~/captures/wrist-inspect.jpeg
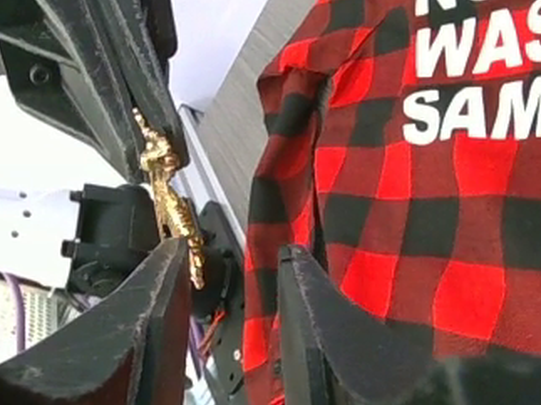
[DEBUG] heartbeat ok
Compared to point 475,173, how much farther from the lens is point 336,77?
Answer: ~137 mm.
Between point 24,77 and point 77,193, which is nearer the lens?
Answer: Point 24,77.
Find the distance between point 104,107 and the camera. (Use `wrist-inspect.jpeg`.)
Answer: ~166 mm.
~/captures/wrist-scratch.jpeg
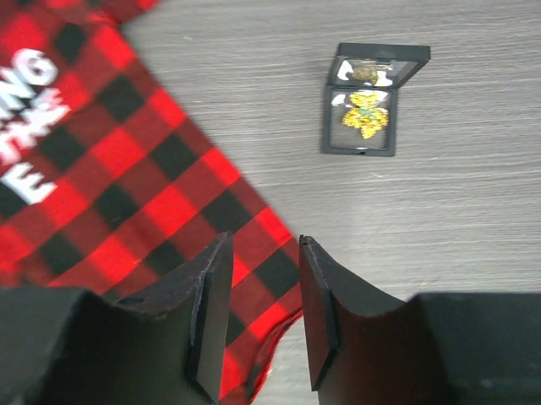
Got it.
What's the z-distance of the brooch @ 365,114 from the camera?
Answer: ~316 mm.
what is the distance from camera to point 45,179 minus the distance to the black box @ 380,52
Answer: ~86 mm.
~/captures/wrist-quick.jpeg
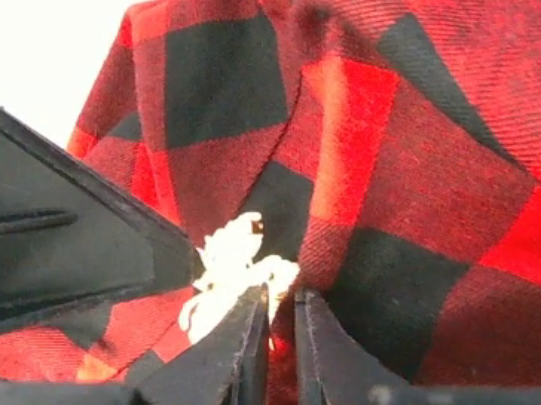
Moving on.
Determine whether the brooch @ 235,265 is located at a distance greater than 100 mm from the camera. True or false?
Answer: True.
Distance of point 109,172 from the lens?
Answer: ~202 mm.
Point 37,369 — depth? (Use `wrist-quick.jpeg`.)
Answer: ~207 mm.
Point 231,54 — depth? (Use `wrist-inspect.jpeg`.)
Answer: ~760 mm.
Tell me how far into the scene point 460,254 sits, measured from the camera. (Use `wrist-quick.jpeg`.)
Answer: ~122 mm.
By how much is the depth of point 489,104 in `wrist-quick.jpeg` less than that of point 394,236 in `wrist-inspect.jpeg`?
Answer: 317 mm.
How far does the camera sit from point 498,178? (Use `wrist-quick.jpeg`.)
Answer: ~117 mm.
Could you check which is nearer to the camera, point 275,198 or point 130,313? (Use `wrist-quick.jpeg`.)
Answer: Point 275,198.
